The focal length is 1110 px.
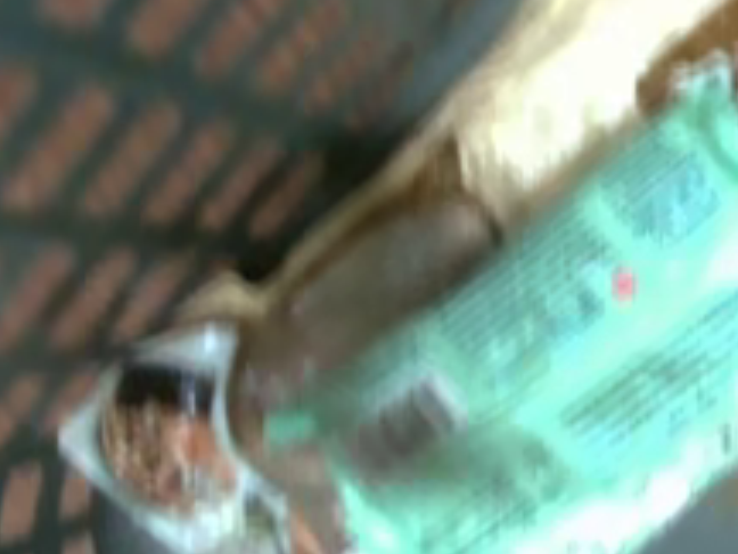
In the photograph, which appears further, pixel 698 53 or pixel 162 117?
pixel 698 53

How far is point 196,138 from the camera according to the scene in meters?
0.236

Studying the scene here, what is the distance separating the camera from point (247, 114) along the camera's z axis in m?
0.244

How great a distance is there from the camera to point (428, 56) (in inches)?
11.21

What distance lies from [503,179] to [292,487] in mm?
89

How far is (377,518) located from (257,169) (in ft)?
0.278

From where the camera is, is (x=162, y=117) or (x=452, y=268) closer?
(x=162, y=117)

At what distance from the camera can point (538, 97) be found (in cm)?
26.9

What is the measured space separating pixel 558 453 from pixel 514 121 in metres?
0.082

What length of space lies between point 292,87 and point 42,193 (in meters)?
0.063

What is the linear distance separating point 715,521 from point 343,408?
0.106 meters

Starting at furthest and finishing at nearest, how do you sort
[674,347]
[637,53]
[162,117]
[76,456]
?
[76,456]
[637,53]
[674,347]
[162,117]

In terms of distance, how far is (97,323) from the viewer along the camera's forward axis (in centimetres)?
26.4

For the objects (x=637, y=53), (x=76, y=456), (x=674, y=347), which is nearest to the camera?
(x=674, y=347)

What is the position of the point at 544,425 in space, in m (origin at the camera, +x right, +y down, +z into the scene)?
(0.039, 0.033, 0.243)

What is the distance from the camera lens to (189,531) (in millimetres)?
297

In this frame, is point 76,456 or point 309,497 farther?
point 76,456

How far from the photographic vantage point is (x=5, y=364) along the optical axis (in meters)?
0.247

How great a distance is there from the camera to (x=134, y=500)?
0.294m

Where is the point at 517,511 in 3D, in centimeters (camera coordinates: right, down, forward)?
(3.3, 5.2, 24.3)

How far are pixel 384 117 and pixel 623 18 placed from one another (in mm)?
66

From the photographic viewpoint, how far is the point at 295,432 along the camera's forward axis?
25.8 centimetres

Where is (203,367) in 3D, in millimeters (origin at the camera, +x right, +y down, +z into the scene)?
(-42, 24, 295)
